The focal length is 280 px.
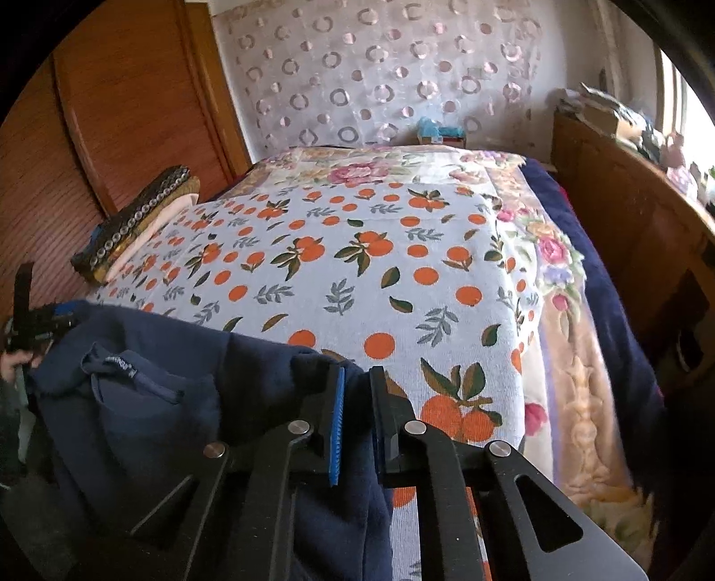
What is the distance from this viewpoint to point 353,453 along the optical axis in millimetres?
104

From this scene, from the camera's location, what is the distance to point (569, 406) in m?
0.299

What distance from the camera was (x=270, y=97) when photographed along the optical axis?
154.6 cm

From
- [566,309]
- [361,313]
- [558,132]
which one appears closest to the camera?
[361,313]

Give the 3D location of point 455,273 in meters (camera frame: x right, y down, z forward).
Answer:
(0.076, -0.025, 0.208)

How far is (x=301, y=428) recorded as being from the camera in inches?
2.97

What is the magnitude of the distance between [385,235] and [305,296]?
0.316ft

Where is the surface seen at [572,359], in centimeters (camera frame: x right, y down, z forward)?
(36.3, 9.1, 36.1)

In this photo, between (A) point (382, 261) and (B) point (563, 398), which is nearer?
(A) point (382, 261)

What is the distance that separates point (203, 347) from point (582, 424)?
0.462m

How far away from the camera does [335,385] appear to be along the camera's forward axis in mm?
100

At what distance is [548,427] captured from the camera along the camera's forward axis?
0.288m

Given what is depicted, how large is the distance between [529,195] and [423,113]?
45.67 inches

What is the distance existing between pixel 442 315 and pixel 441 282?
0.032 meters

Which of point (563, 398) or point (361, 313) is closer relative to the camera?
point (361, 313)

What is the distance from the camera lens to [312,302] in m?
0.208

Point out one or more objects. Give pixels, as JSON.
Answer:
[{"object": "wooden wardrobe", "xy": [134, 112]}]

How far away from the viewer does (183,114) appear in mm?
784
